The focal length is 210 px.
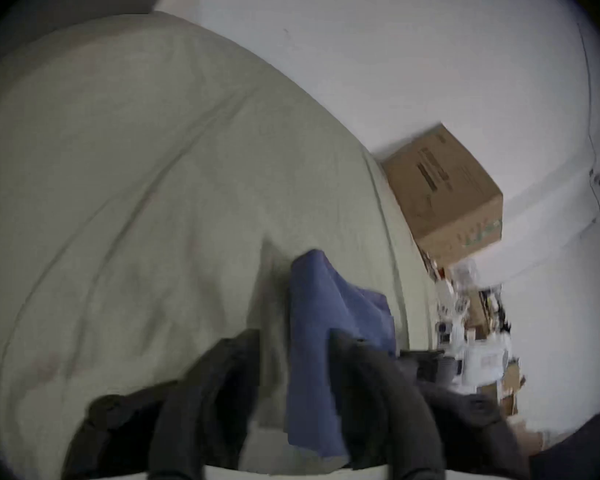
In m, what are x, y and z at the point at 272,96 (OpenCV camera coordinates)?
(-0.067, -0.367, 0.446)

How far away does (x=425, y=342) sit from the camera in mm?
445

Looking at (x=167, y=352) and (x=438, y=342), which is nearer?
(x=167, y=352)

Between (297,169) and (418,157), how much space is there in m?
0.91

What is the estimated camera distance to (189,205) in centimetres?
16.8

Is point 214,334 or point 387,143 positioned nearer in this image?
point 214,334

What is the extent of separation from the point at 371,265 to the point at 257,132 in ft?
1.02

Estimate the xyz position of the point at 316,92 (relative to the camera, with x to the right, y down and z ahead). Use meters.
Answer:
(0.081, -0.692, 0.816)

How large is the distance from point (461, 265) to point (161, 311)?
111.1 centimetres

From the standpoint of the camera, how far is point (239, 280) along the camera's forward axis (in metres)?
0.17

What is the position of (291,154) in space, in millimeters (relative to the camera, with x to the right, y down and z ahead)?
(-15, -151, 349)

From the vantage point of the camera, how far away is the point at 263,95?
40.8cm

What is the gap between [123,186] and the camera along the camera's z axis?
0.13 metres

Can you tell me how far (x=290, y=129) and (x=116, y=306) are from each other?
0.43 m

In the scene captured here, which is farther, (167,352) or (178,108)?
(178,108)

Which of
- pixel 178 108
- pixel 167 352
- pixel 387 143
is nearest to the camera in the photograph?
pixel 167 352

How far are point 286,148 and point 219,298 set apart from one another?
0.944ft

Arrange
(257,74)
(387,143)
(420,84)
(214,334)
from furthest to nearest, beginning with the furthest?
(387,143) > (420,84) > (257,74) > (214,334)

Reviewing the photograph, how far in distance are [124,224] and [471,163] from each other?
3.888 feet

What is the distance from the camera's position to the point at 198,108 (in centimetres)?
22.9

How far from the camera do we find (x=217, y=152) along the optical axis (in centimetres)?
22.2

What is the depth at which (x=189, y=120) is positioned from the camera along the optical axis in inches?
8.21

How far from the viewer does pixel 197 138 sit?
0.680 feet
